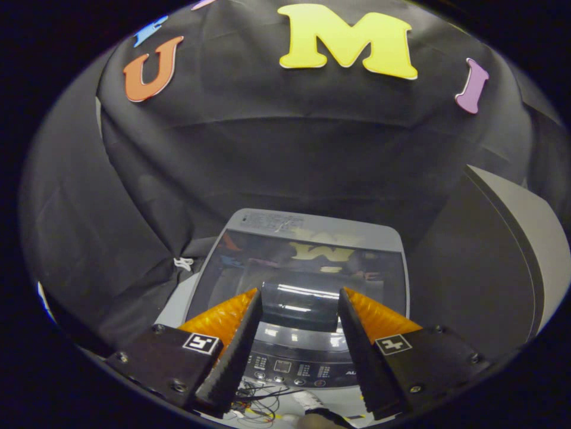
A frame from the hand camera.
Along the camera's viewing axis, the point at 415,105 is 348 millimetres out.
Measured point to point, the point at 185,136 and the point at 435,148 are 816 millimetres apart.
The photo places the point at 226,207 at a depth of 767 millimetres.
